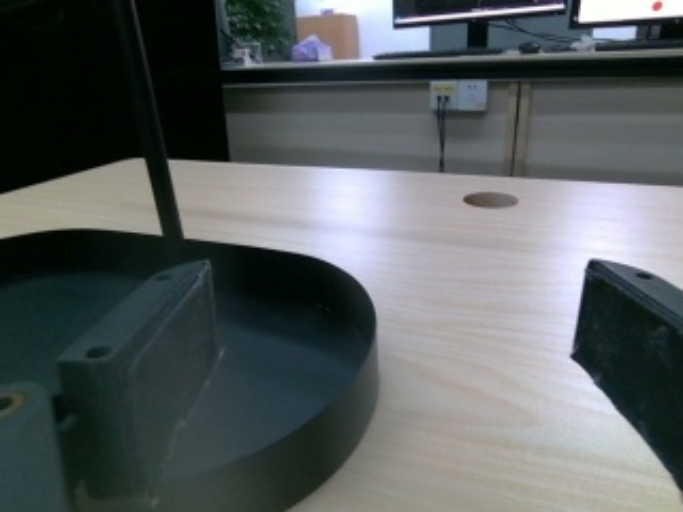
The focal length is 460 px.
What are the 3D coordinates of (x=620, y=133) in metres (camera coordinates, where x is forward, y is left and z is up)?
(1.198, -0.737, 0.325)

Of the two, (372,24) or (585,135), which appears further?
(372,24)

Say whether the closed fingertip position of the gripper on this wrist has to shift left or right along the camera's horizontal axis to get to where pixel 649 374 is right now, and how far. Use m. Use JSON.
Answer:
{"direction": "right", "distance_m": 0.040}

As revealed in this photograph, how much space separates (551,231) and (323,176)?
0.279 meters

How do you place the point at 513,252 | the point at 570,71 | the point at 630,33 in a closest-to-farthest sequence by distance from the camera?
the point at 513,252 < the point at 570,71 < the point at 630,33

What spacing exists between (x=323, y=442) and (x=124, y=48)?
0.212 metres

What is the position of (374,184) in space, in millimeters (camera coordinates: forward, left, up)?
(497, -36, 77)

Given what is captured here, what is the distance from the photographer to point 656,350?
0.074 m

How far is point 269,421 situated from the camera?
7.17 inches

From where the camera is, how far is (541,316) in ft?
0.800

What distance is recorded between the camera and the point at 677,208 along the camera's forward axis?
377 millimetres

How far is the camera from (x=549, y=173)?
4.344ft

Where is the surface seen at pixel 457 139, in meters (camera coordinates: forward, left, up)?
(1.406, -0.356, 0.356)

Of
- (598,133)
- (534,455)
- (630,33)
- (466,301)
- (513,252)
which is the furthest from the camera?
(630,33)

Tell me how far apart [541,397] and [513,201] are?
263mm

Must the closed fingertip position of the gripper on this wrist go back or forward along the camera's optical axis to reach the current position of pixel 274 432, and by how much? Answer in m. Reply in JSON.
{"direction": "forward", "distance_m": 0.065}

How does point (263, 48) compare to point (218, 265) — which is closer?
point (218, 265)

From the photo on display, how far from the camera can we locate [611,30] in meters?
1.436

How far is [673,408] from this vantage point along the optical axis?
2.80 inches

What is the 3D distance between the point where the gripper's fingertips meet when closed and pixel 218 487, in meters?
0.078

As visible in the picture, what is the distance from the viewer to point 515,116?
130.5 cm

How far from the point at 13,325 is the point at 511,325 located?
27.4 centimetres

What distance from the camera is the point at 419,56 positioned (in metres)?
1.265

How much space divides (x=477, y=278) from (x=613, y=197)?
8.40 inches

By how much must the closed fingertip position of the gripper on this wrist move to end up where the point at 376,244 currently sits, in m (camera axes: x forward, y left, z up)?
(0.234, -0.014, 0.017)

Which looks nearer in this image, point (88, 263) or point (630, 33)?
point (88, 263)

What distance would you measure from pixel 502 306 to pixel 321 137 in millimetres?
1427
